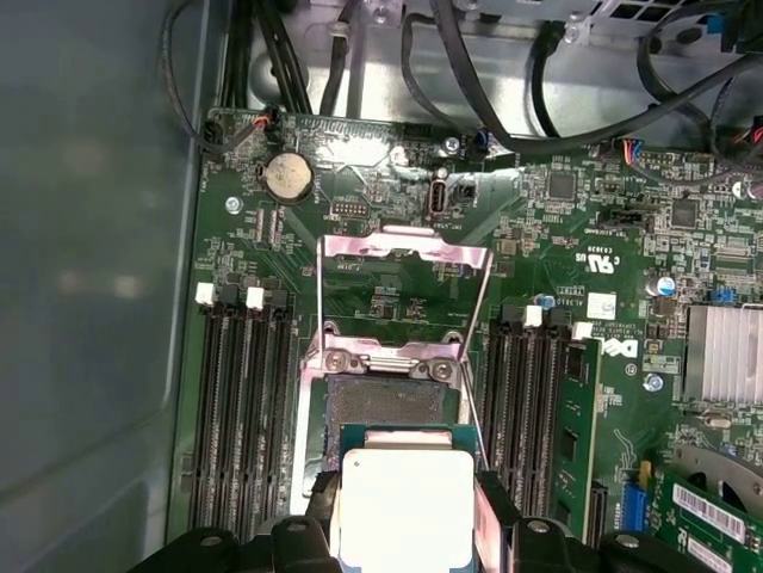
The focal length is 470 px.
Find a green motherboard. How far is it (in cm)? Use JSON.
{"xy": [584, 238], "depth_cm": 21.3}
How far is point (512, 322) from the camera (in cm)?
19.8
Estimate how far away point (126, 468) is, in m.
0.17
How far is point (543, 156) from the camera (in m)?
0.21
